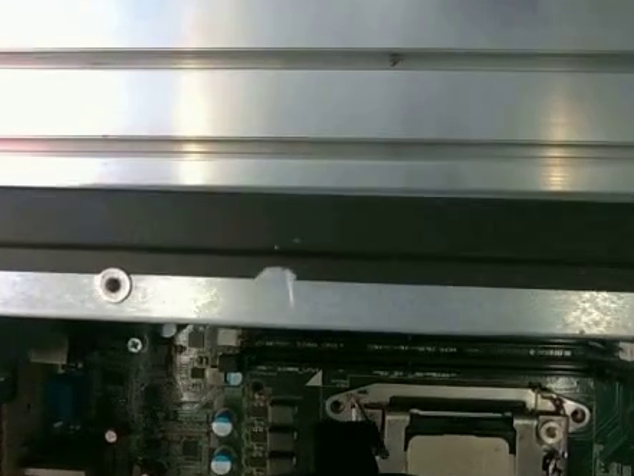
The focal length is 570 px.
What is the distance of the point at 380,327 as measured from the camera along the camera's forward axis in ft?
0.261

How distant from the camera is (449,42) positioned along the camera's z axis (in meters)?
0.260

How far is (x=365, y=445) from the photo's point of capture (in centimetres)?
14.5

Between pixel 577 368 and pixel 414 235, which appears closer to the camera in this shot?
pixel 414 235

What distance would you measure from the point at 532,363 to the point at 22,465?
19.8 cm

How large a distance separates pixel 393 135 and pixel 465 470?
0.144m

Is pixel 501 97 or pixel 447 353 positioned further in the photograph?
pixel 501 97

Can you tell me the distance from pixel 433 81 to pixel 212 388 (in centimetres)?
16.7

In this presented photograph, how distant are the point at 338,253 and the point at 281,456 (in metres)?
0.171

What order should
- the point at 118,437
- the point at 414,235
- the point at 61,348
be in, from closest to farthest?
the point at 414,235, the point at 61,348, the point at 118,437

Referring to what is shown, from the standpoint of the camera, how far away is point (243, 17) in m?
0.261

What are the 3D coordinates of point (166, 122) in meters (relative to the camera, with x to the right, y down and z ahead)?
(-0.070, -0.053, 0.262)

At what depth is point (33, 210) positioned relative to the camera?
8.0 centimetres

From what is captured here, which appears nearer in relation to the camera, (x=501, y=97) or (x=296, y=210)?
(x=296, y=210)

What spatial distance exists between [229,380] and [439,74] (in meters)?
0.164

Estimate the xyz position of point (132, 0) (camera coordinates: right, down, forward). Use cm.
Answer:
(-8.6, -11.1, 26.1)

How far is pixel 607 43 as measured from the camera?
0.844 ft

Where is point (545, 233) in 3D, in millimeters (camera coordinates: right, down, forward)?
(31, -1, 78)

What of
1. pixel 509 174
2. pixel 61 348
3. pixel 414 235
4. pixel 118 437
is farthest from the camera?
pixel 509 174

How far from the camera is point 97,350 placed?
23.5 cm

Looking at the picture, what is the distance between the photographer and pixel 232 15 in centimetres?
26.1

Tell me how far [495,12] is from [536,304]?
0.717 feet

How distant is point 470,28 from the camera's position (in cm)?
26.0
